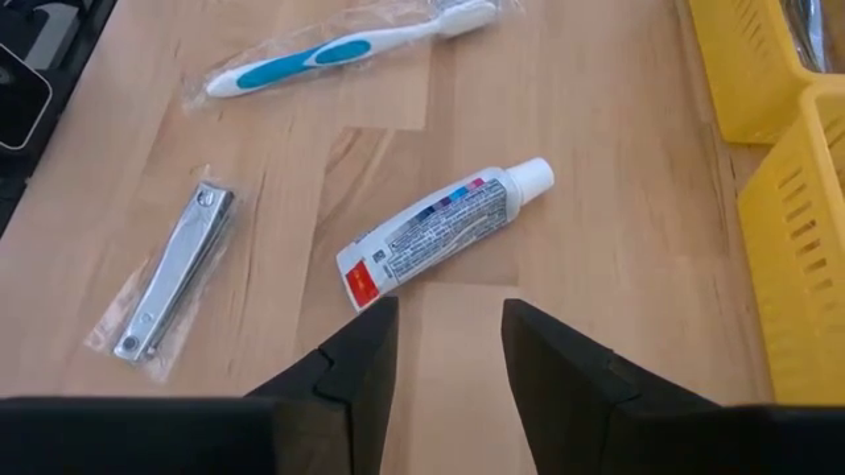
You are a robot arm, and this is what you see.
1. Would it be wrong to say the gripper is to the left of the wrapped nail clipper in the wrist camera image? Return JSON.
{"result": "yes"}
2. Would a small move of the gripper to the camera's right take it farther from the wrapped nail clipper? Return JSON.
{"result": "yes"}
